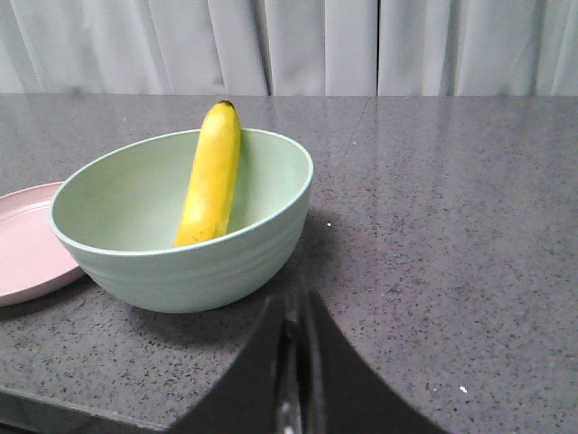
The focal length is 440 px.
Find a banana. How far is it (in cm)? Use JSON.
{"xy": [205, 217], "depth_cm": 36.9}
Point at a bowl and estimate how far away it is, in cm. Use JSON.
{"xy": [115, 212], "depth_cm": 39.3}
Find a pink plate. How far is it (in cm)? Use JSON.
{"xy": [37, 266], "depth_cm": 41.6}
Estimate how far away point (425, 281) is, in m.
0.361
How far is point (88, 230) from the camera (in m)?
0.355
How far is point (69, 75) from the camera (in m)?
0.924
